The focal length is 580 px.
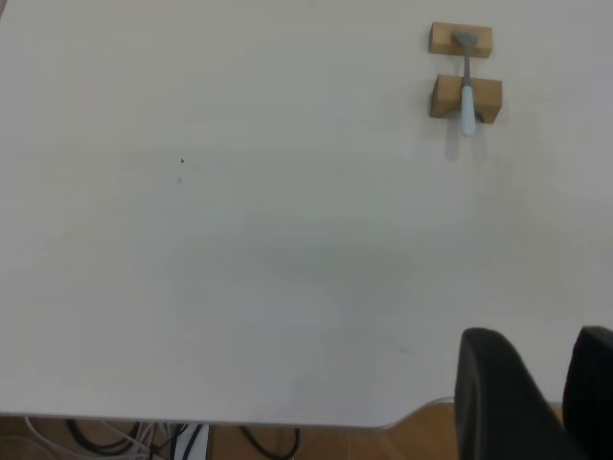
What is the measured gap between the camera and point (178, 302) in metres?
0.644

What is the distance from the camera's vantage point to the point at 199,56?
2.605 ft

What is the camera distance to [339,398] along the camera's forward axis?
0.602 metres

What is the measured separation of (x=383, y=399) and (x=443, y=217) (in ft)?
0.741

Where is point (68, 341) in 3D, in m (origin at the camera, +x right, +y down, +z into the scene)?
(-0.258, 0.111, 0.625)

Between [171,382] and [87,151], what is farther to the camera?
[87,151]

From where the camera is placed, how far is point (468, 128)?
707 millimetres

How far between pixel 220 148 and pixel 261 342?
25.4 centimetres

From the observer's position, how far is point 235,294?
2.128 feet

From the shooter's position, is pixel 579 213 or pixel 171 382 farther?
pixel 579 213

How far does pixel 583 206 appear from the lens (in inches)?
27.58

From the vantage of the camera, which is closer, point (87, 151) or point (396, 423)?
point (396, 423)

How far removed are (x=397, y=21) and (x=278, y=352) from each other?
0.493 m

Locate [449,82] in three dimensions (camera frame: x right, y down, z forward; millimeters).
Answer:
(169, -191, 729)

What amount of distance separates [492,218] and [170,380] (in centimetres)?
40.5

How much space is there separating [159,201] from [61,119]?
179 mm

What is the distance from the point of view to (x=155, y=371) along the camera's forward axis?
24.09 inches

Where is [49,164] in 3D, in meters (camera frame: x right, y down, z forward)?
(-0.320, -0.088, 0.719)

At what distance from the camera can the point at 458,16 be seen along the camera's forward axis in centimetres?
82.7

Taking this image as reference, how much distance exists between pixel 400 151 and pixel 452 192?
3.23 inches

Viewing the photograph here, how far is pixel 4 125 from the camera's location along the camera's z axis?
74.3 centimetres
